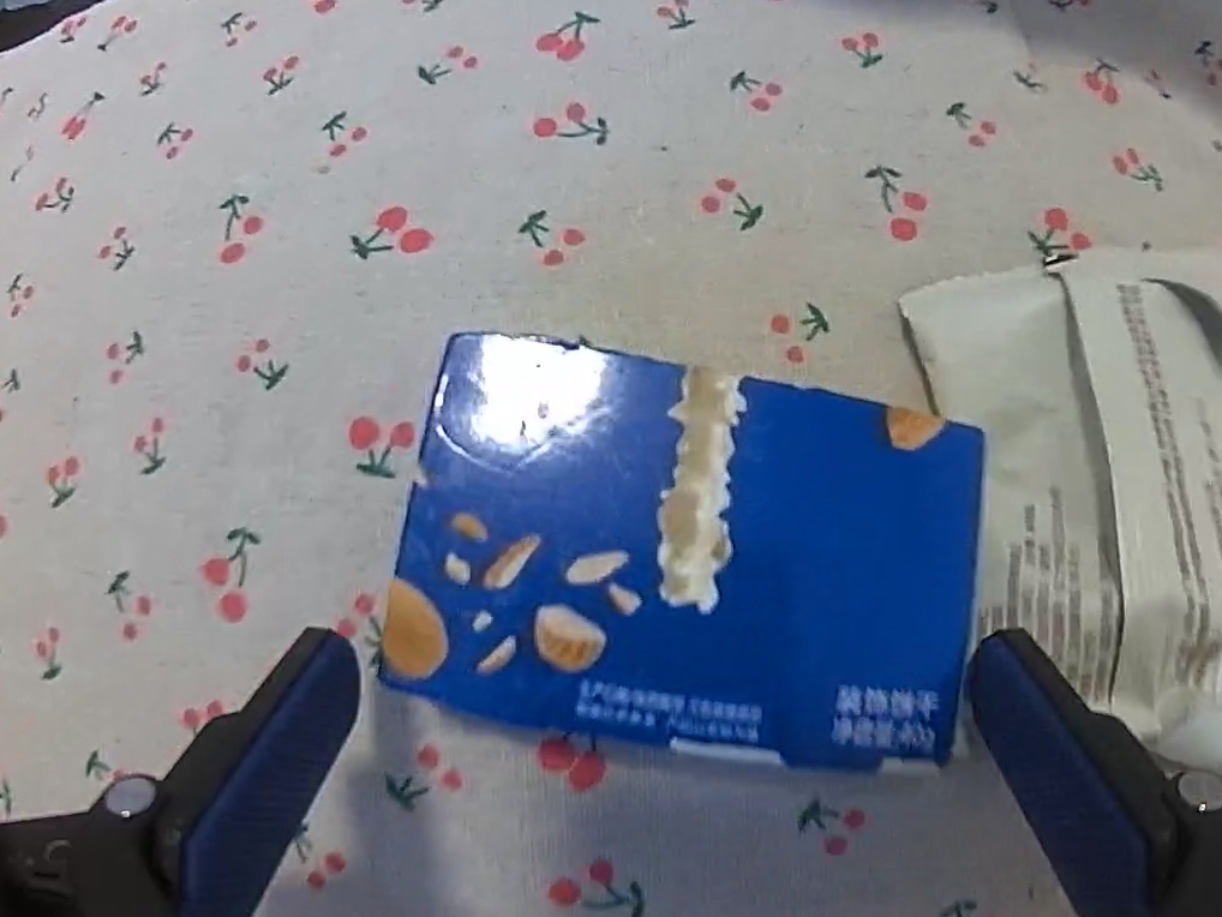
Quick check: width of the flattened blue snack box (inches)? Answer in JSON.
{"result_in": 2.3}
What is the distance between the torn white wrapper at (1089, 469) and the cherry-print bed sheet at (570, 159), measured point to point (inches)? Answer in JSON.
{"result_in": 4.9}
